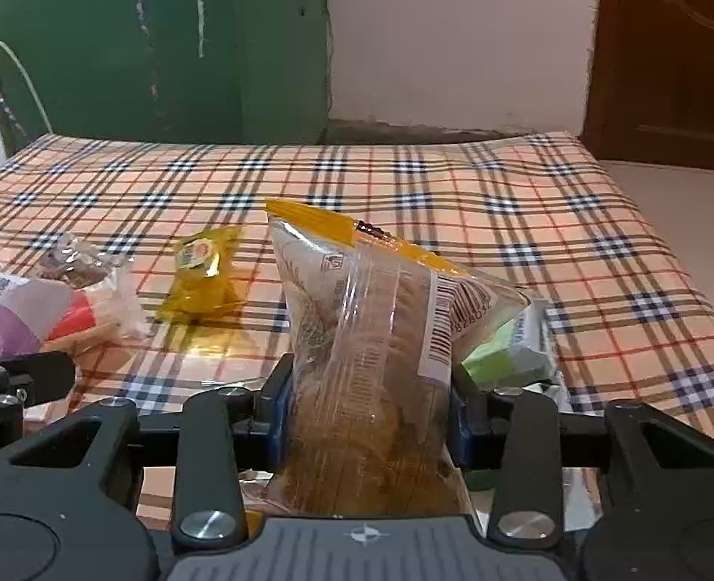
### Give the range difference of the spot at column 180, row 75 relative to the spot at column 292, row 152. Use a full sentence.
Relative to the spot at column 292, row 152, the spot at column 180, row 75 is further back by 6.0 in.

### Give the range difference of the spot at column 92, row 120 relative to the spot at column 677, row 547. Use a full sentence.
Relative to the spot at column 677, row 547, the spot at column 92, row 120 is further back by 34.4 in.

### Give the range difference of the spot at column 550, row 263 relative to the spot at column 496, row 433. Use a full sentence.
Relative to the spot at column 496, row 433, the spot at column 550, row 263 is further back by 15.0 in.

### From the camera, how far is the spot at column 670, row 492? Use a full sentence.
Relative to the camera, the spot at column 670, row 492 sits at a depth of 2.3 in.

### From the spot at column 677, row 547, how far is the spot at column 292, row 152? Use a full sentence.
The direct distance between the spot at column 677, row 547 and the spot at column 292, row 152 works out to 27.2 in.

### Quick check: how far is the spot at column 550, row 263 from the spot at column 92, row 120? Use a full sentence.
Measured point to point, the spot at column 550, row 263 and the spot at column 92, row 120 are 34.5 in apart.

